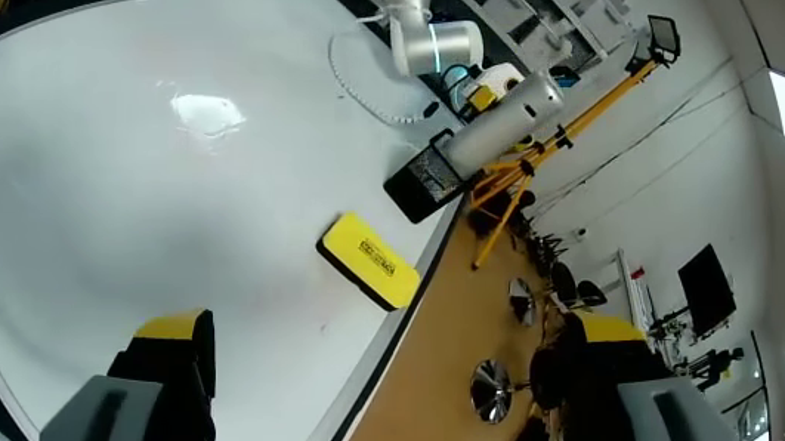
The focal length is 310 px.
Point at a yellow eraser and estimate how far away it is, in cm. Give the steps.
Location: (349, 244)
Endpoints: (331, 226), (410, 303)
Apparent span = √((410 - 331)² + (303 - 226)²) = 110 px
Physical span ≈ 11.3 cm
Depth = focal length · physical span / apparent span = 310 · 11.3 / 110 = 31.8 cm
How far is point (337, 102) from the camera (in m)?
0.464
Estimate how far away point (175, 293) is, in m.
0.187
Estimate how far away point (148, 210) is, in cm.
20.4
